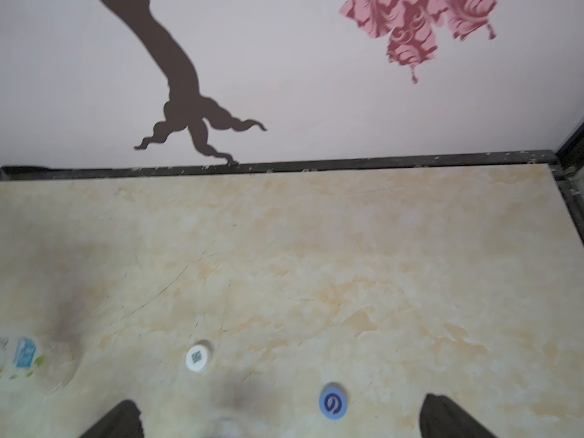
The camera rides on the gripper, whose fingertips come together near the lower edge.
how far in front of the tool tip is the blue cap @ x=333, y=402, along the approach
16.3cm
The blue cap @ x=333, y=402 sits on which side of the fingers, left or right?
right
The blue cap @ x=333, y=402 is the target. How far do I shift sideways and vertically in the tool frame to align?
5.5cm to the right, 21.0cm down
